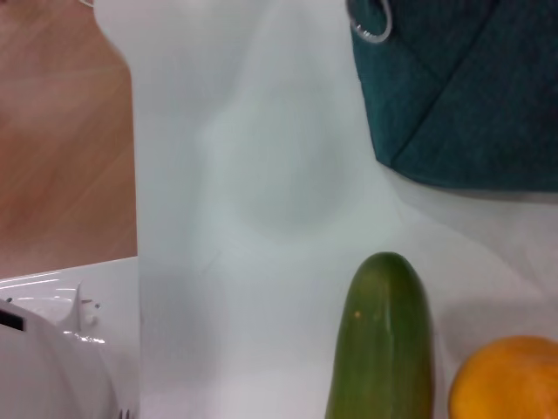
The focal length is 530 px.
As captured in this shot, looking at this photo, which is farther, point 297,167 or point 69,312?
point 69,312

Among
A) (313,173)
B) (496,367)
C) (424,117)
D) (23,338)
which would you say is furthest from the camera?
(23,338)

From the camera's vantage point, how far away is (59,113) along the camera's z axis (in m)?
1.29

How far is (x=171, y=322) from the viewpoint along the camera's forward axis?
29.0 centimetres

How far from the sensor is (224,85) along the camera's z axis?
346 mm

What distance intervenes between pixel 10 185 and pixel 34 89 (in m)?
0.26

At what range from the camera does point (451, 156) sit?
27.3cm

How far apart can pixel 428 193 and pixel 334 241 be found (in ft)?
0.21

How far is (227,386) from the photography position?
0.911 feet

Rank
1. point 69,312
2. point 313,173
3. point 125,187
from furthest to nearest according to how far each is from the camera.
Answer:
point 125,187
point 69,312
point 313,173

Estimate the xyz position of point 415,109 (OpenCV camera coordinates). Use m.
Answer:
(0.067, -0.052, 0.270)

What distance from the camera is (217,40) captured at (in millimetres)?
359

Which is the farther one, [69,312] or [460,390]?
[69,312]

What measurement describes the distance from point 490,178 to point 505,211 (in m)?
0.04

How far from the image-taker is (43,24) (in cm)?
138.2

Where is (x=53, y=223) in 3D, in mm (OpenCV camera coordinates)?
(-515, 27, 1185)

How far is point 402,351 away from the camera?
23.7cm

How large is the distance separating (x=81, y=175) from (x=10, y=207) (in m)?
0.17

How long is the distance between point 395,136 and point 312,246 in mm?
77

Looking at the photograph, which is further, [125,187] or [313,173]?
[125,187]

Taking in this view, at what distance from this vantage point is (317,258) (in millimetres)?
302

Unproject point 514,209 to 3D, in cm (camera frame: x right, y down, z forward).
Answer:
(13.4, -0.2, 31.0)

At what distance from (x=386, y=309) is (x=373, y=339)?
0.01 metres
